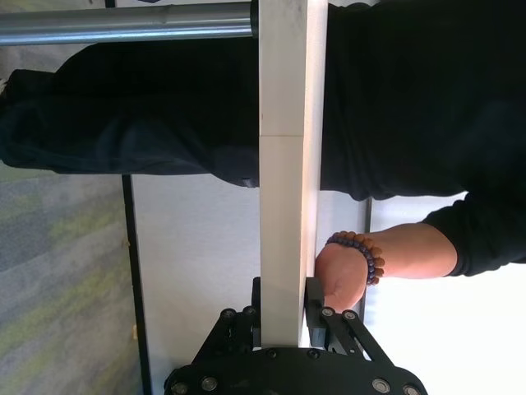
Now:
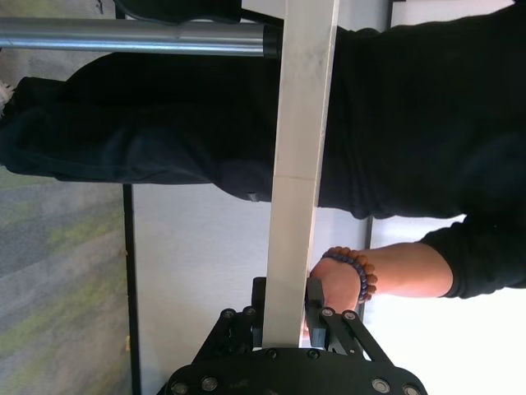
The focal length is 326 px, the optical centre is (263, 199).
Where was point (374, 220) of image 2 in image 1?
[373, 202]
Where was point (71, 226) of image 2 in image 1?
[72, 219]
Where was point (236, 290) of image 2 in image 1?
[239, 277]
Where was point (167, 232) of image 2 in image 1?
[168, 222]
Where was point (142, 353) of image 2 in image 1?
[149, 341]
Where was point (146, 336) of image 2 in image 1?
[153, 324]
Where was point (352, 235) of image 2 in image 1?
[352, 219]
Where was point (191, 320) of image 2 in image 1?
[195, 307]
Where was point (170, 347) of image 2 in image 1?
[176, 335]
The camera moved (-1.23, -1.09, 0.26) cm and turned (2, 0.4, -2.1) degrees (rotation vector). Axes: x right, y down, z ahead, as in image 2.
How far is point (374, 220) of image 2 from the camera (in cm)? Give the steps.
In image 1: (373, 202)
Lens distortion: small
Corrected for the turn = (373, 202) rotated by (-2, -0.4, 2.1) degrees = (370, 217)
Disparity in x = 370 − 374 = -4 px, too small to triangulate
Depth by eye ≈ 116.5 cm
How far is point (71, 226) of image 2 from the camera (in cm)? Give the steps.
In image 1: (72, 219)
Lens distortion: small
Corrected for the turn = (72, 219) rotated by (-2, -0.4, 2.1) degrees = (68, 223)
Disparity in x = 68 − 71 = -3 px, too small to triangulate
Depth by eye ≈ 104.7 cm
